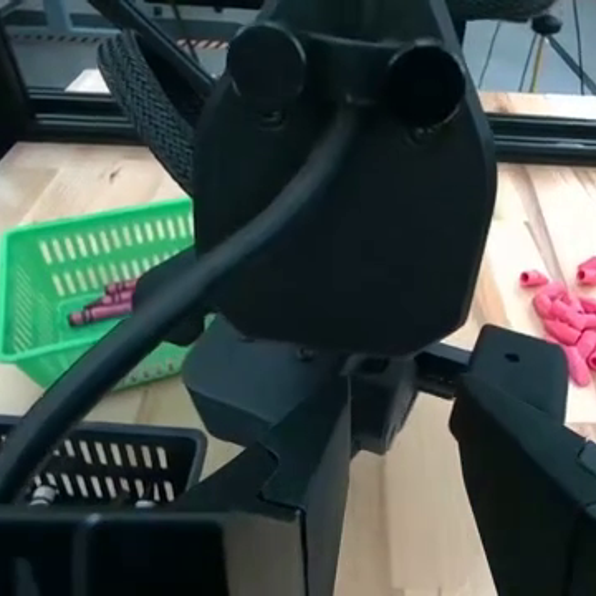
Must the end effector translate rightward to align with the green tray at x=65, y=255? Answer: no
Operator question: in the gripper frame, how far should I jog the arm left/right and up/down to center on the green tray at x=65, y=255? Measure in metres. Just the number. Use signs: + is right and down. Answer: -0.200, 0.037
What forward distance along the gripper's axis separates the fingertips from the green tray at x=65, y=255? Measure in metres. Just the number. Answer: 0.236
